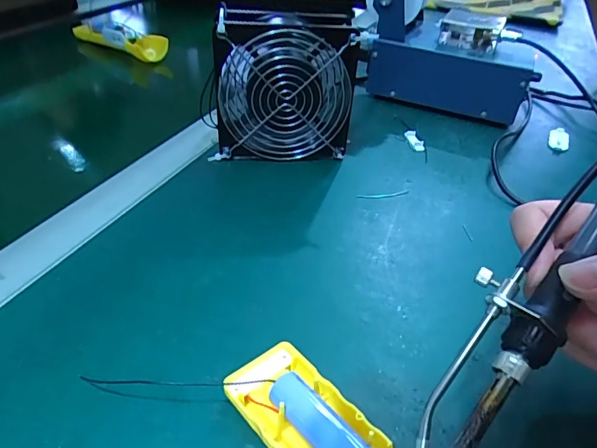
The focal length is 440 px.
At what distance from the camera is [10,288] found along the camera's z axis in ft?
0.92

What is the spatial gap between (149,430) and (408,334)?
0.16m

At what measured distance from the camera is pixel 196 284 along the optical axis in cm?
30.0

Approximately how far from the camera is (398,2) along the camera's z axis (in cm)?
48.1

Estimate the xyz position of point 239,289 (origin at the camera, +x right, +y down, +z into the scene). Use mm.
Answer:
(-39, 44, 298)

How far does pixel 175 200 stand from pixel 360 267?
0.16 m

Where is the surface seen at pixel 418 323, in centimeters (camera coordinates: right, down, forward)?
(7.7, 6.4, 28.0)

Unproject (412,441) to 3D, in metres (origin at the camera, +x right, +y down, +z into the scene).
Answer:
(0.058, 0.110, 0.220)

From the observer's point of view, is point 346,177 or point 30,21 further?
point 30,21

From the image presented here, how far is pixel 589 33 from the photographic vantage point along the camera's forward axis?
0.80 meters

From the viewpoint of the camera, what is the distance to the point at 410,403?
237 millimetres

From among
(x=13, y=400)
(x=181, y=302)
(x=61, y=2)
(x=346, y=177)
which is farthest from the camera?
(x=61, y=2)

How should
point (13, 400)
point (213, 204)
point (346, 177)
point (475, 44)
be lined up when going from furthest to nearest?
point (475, 44) > point (346, 177) > point (213, 204) > point (13, 400)

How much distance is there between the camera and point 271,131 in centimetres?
40.3

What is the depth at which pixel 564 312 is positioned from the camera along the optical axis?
0.590 ft

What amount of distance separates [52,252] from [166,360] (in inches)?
4.90

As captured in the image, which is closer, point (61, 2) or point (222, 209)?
point (222, 209)

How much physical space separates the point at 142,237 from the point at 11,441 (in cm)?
14.9

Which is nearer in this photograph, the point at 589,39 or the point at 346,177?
the point at 346,177

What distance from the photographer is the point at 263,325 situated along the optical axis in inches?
10.76

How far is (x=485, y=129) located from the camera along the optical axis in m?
0.50

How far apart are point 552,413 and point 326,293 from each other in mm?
146

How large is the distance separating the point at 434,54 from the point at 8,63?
2.496 feet
